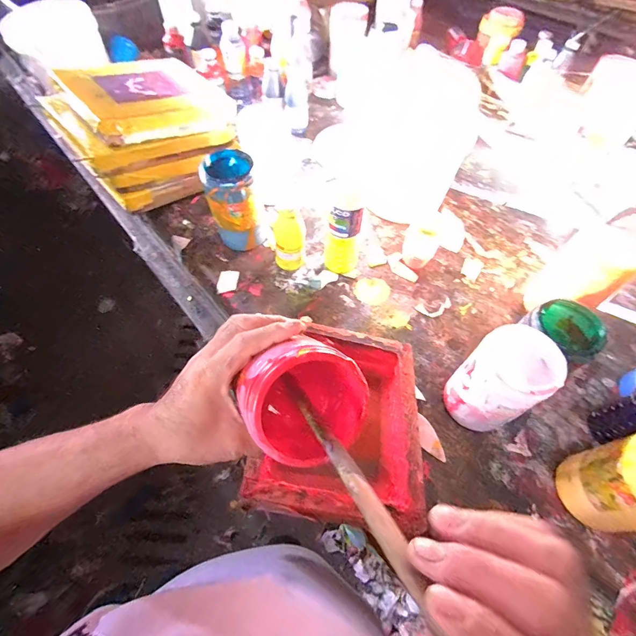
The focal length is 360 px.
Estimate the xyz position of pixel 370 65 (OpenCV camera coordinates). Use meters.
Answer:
(0.148, -0.711, 1.002)

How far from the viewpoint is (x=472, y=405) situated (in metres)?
0.48

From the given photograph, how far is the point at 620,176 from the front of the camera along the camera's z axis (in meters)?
0.82

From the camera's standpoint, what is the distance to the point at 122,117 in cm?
60.4

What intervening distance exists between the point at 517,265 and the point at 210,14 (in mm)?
1098

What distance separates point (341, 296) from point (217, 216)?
0.27m

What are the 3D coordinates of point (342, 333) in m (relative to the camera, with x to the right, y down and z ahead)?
(0.038, 0.024, 0.557)

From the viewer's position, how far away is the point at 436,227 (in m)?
0.76

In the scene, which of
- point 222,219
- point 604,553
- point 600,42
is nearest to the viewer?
point 604,553

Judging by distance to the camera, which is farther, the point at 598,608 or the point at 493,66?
the point at 493,66

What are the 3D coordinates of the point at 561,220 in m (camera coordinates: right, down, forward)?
(0.531, -0.213, 0.776)

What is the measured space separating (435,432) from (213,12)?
128.8cm

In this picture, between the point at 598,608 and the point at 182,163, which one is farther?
the point at 182,163

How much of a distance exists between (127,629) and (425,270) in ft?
2.10

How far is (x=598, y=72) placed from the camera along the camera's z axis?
2.965 feet

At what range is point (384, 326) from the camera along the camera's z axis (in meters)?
0.63

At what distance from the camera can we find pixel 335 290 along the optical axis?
2.174ft

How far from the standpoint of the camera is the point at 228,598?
0.31 meters

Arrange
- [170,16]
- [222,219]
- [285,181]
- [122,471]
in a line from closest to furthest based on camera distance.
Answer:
[122,471], [222,219], [285,181], [170,16]

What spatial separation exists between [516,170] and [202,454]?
3.077 ft

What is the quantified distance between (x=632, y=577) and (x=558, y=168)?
82.5 cm

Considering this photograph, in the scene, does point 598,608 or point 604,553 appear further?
point 604,553

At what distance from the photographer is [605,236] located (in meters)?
0.74
